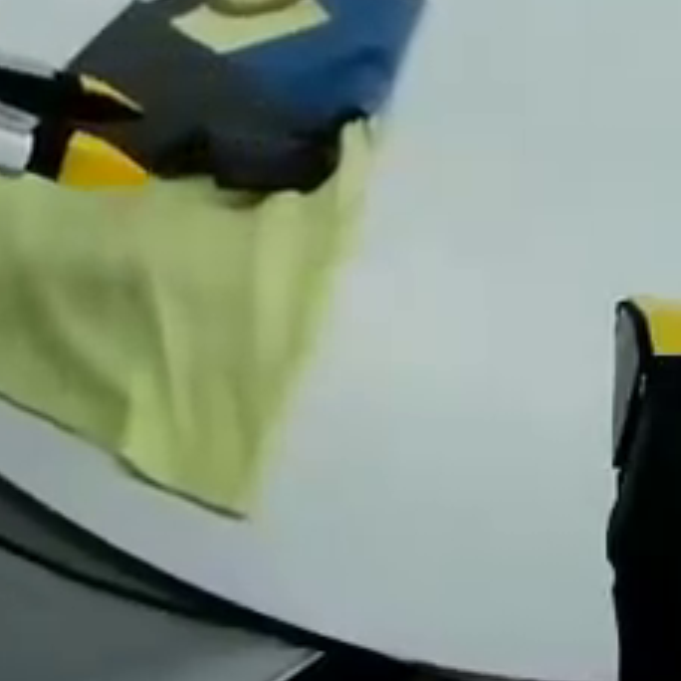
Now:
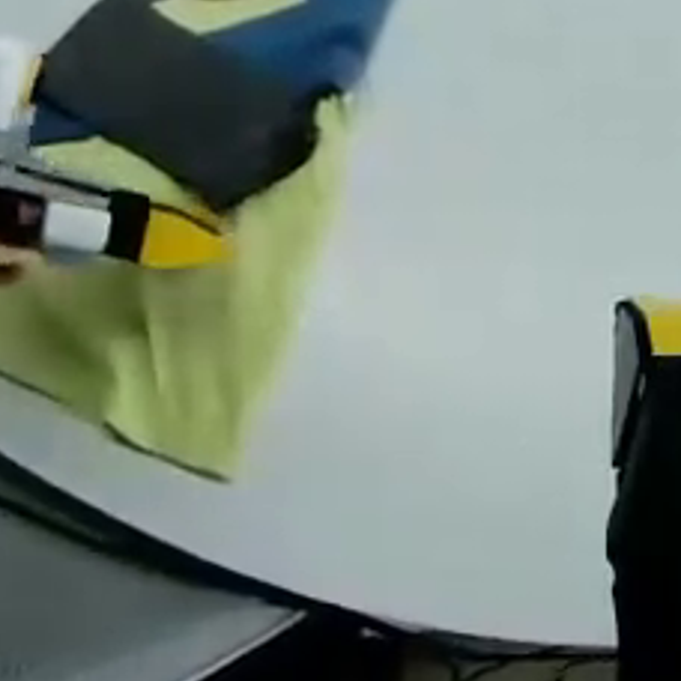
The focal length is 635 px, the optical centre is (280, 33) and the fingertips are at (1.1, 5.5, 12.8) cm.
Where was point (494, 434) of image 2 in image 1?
[512, 466]
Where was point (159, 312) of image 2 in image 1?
[176, 337]
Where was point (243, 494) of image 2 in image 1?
[260, 530]
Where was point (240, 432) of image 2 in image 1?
[258, 467]
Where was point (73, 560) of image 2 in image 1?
[89, 603]
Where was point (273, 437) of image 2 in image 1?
[289, 470]
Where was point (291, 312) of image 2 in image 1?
[310, 339]
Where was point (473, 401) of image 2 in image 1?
[493, 433]
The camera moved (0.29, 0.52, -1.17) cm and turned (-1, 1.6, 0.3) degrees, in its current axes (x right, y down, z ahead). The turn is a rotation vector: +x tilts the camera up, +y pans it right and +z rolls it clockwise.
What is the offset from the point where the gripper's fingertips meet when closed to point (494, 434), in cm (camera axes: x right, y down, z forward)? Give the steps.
In image 1: (512, 466)
Lens distortion: too large to triangulate
Depth by eye: about 22.2 cm
Right of the camera: about 9.2 cm
Down from the camera: about 17.3 cm
Offset = (right, down, depth) - fingertips = (9.2, 17.3, 22.2) - (1.1, 5.5, 12.8) = (8.1, 11.8, 9.4) cm
Between the fingers? no
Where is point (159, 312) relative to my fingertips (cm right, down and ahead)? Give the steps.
In image 1: (176, 337)
Lens distortion: too large to triangulate
Depth by eye: about 32.9 cm
Right of the camera: about -6.8 cm
Down from the camera: about 15.7 cm
Offset = (right, down, depth) - fingertips = (-6.8, 15.7, 32.9) - (1.1, 5.5, 12.8) = (-7.9, 10.2, 20.1) cm
Between the fingers? no
